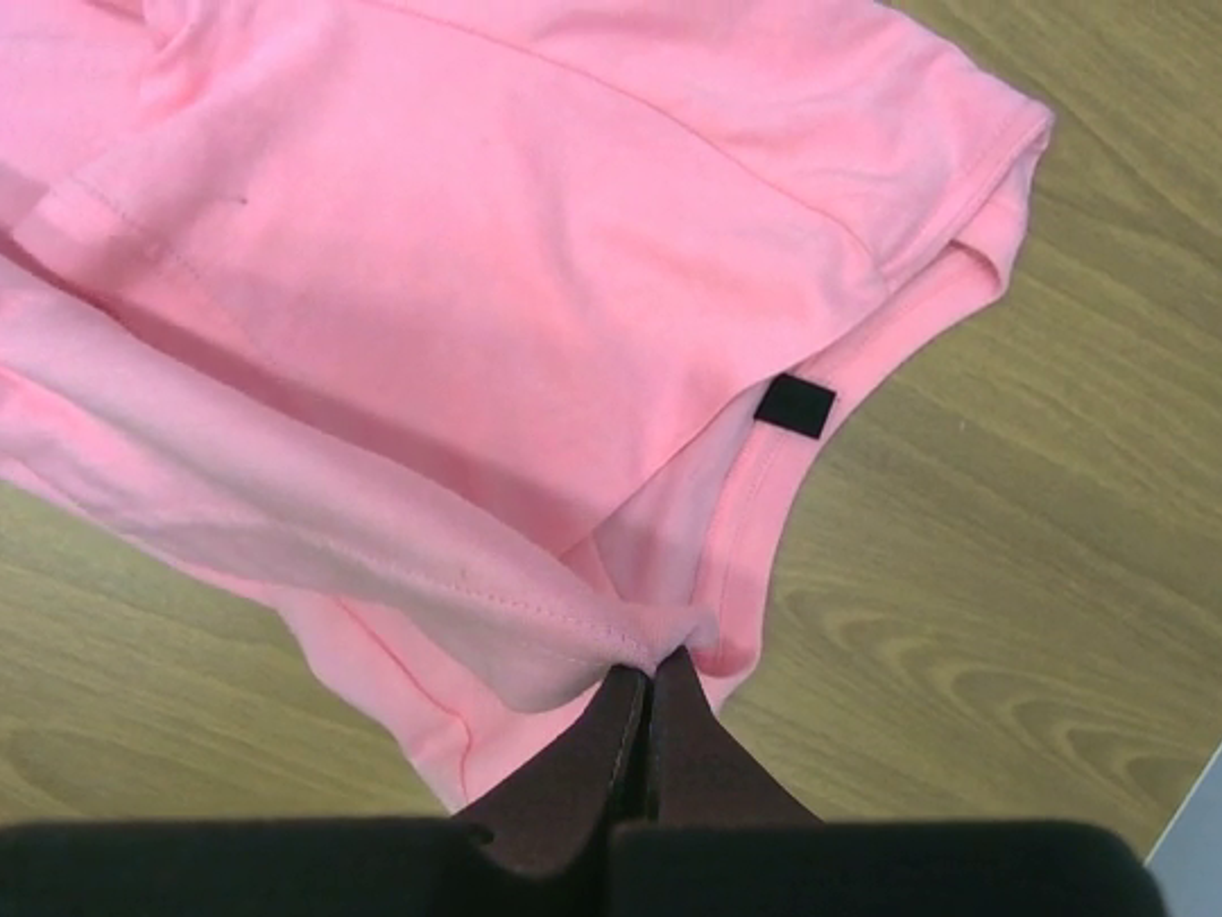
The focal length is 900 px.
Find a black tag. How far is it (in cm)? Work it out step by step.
Location: (795, 406)
Opposite edges: (763, 394), (827, 417)
Span in the image = √((827 − 763)² + (417 − 394)²) = 68 px
Actual span ≈ 2.1 cm
Distance from the camera = focal length × actual span / span in the image = 900 × 2.1 / 68 = 27.8 cm
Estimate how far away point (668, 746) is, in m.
0.10
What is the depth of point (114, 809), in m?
0.28
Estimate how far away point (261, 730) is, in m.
0.28
